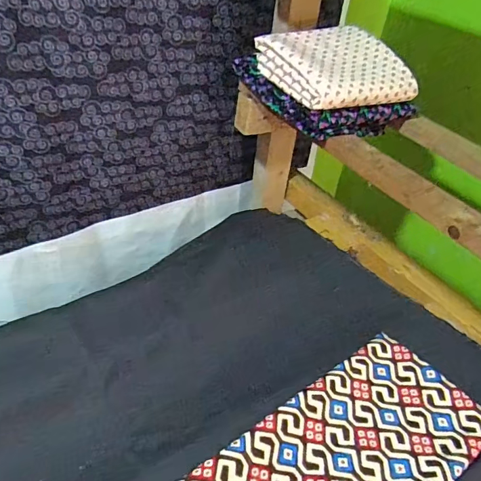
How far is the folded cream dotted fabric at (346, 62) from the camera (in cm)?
57.1
